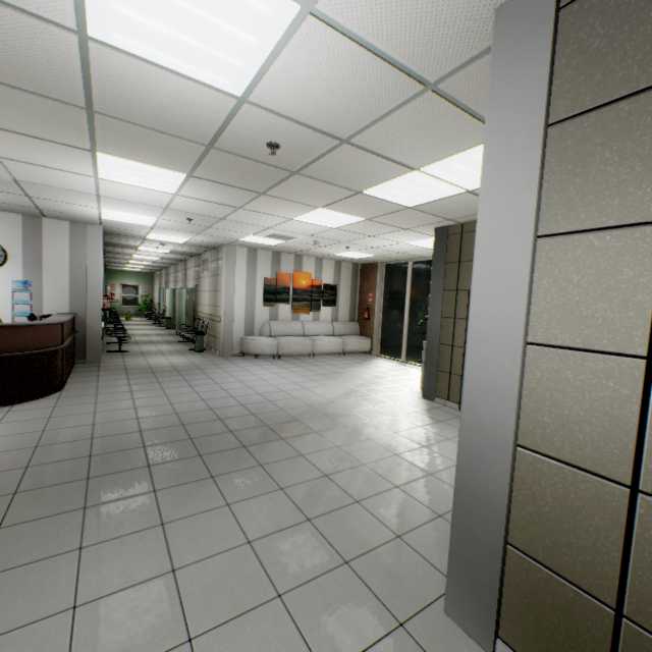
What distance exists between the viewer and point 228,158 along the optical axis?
142 inches

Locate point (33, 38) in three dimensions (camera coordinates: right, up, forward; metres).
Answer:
(-1.82, 1.79, 2.03)

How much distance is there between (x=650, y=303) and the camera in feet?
3.95

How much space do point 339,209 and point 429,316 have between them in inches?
104

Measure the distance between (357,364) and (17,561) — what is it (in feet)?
26.8

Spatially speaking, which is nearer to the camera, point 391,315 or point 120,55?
point 120,55

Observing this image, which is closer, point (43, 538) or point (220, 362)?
point (43, 538)

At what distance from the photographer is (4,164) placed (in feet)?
13.7

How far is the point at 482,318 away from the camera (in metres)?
1.71

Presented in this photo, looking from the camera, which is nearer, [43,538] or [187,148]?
[43,538]

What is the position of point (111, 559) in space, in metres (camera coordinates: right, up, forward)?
(-1.40, -1.53, 2.13)

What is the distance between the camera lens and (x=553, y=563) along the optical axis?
1.46 m

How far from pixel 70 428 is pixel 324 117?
4.63 meters

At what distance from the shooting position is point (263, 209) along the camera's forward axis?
5.57 m

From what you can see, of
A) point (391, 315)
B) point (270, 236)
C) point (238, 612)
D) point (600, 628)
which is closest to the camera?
point (600, 628)

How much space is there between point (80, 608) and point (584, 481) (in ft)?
8.62

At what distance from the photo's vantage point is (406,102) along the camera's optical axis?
2.48 meters

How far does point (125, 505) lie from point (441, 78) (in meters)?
4.01

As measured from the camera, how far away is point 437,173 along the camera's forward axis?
12.2 feet

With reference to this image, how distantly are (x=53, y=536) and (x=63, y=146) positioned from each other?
377 cm

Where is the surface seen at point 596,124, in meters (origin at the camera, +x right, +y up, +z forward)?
(1.11, 0.83, 1.34)

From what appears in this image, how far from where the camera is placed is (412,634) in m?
1.75

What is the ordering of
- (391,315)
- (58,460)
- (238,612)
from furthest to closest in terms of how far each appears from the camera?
(391,315) > (58,460) > (238,612)
